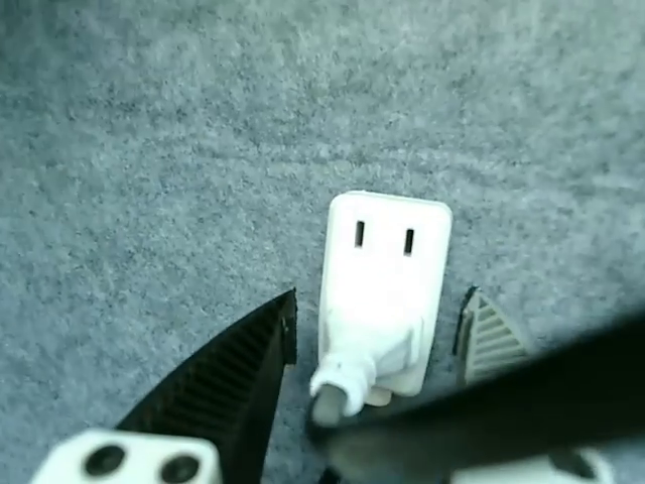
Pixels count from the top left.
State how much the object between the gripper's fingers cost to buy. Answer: I can't tell its price from the photo.
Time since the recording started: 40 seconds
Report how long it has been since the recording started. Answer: It has been 40 seconds since the recording started.
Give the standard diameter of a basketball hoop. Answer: 18 inches (about 46 cm)
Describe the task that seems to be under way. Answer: The gripper seems to be plugging in or unplugging a plug at a white socket.
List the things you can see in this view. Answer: There is a white two-slot socket block, a white plug with a dark cord, a grey fabric-like surface, and parts of a black and white gripper.
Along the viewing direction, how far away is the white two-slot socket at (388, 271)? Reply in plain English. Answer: The camera sees the white two-slot socket at (388, 271) at a depth of 113 mm.
